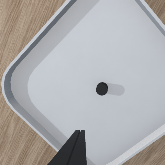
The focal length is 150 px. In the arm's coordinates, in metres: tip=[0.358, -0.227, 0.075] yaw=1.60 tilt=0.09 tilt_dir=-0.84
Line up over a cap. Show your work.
Cap: pixel (101, 88)
Spot straight below the gripper: (99, 81)
Offset right in the picture ~ 0.006 m
Offset up in the picture ~ -0.009 m
Picture right, in the arm's axes = (cos(yaw), sin(yaw)) = (cos(1.60), sin(1.60)) = (-0.029, 1.000)
Picture up, in the arm's axes = (-sin(yaw), cos(yaw)) = (-1.000, -0.029)
Move = offset right * picture right + offset up * picture up = 0.006 * (-0.029, 1.000) + (-0.009) * (-1.000, -0.029) = (0.009, 0.006) m
Target = tip + move = (0.358, -0.227) + (0.009, 0.006) = (0.367, -0.221) m
Length of the move = sqrt(0.009**2 + 0.006**2) = 0.011 m
Lined up already (within 0.02 m)? 0.011 < 0.02, so yes
